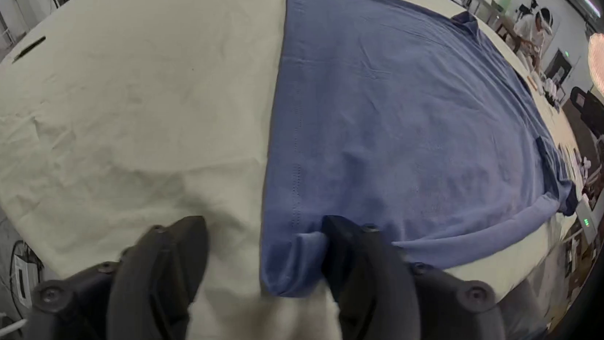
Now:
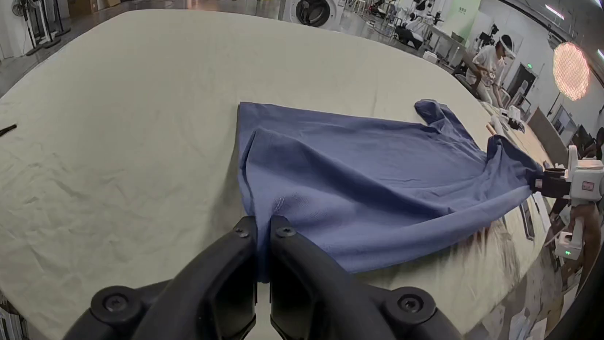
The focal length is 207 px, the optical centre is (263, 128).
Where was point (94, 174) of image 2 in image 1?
[123, 41]
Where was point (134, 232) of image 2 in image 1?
[157, 76]
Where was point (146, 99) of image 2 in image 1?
out of view
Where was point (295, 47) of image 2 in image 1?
out of view
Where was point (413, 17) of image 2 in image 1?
out of view
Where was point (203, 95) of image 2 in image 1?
out of view
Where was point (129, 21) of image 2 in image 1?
out of view
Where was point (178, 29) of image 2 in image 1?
out of view
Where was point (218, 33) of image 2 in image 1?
out of view
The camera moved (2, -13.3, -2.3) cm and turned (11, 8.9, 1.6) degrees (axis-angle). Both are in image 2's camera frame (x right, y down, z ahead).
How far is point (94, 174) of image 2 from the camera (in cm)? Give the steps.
In image 1: (123, 41)
Lens distortion: too large to triangulate
Depth by eye ≈ 22.5 cm
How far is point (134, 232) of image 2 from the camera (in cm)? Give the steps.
In image 1: (157, 76)
Lens distortion: too large to triangulate
Depth by eye ≈ 18.8 cm
